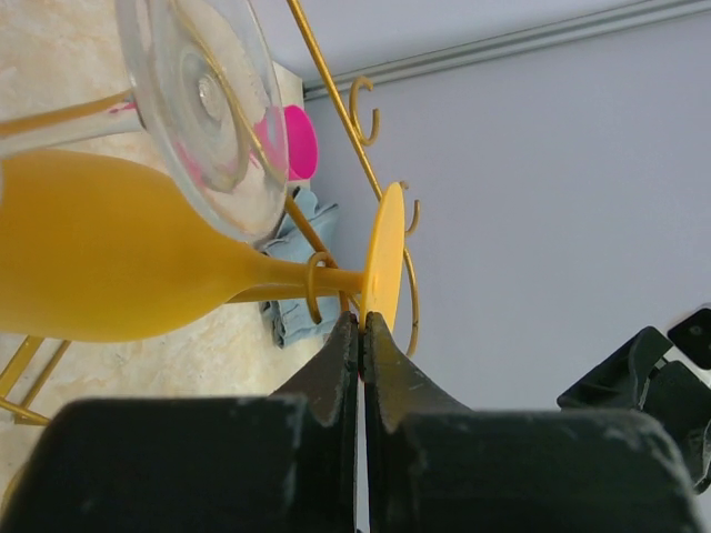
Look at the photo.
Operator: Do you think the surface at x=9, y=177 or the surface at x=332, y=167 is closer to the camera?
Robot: the surface at x=9, y=177
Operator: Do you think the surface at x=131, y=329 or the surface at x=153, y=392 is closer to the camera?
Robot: the surface at x=131, y=329
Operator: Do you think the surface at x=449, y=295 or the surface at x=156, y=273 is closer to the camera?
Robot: the surface at x=156, y=273
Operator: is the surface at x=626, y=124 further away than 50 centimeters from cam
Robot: yes
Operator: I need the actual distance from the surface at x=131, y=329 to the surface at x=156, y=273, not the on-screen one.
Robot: about 2.5 centimeters
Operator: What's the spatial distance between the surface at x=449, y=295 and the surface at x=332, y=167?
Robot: about 34.4 centimeters
